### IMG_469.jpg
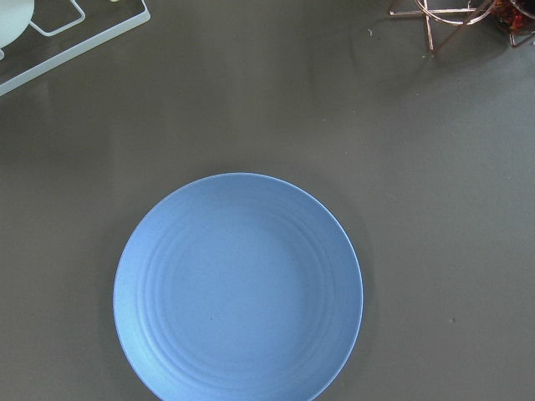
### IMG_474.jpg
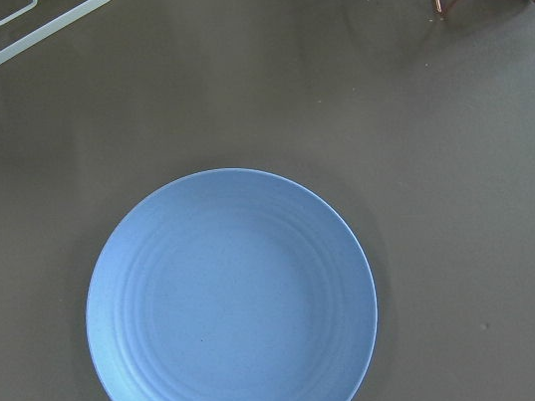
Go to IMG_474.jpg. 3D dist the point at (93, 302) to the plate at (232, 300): 4.3 inches
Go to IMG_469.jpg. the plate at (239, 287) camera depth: 14.8 inches
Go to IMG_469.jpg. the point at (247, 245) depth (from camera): 14.9 inches
